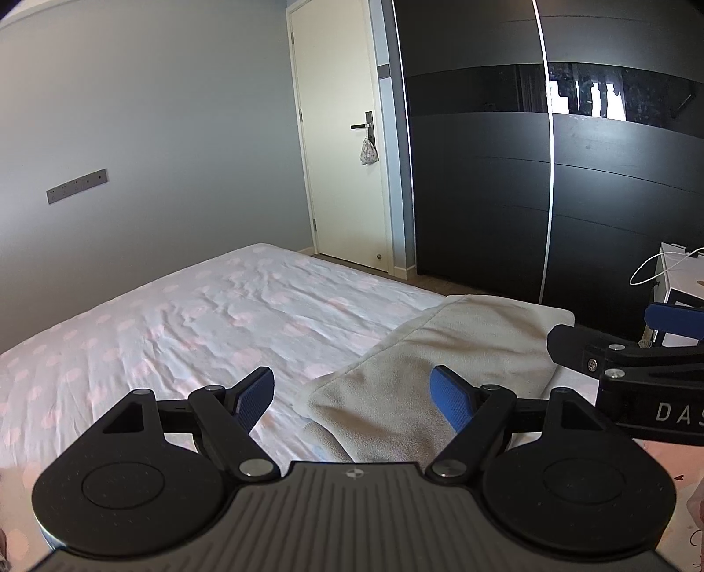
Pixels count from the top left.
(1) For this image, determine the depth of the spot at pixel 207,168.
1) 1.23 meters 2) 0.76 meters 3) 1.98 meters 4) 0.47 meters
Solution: 3) 1.98 meters
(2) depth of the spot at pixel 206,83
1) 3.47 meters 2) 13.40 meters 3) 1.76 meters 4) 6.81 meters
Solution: 3) 1.76 meters
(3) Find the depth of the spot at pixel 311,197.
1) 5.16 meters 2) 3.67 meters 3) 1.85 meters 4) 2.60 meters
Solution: 4) 2.60 meters
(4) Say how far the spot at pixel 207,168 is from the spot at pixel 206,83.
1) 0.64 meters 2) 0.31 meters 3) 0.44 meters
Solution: 1) 0.64 meters
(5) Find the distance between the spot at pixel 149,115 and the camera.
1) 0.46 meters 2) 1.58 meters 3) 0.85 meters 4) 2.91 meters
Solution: 2) 1.58 meters
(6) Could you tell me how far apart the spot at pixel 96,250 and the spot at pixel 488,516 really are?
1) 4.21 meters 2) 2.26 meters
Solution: 2) 2.26 meters
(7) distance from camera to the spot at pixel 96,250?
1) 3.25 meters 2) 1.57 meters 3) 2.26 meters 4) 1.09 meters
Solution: 2) 1.57 meters
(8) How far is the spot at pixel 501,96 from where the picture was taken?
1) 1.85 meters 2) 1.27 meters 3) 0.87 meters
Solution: 2) 1.27 meters
